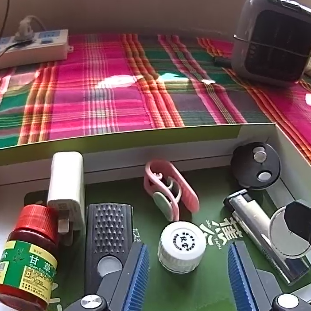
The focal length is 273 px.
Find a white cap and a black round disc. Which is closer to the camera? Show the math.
White cap: at (181, 246), depth ≈ 15.3 cm
Black round disc: at (256, 165), depth ≈ 21.7 cm
Comparison: 15.3 < 21.7
Answer: white cap
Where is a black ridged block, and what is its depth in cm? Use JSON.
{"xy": [107, 232], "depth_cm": 14.4}
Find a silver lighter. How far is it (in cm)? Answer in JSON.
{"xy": [260, 232], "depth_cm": 17.9}
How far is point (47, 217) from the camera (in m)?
0.137
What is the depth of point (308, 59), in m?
0.349
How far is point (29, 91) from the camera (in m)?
0.259
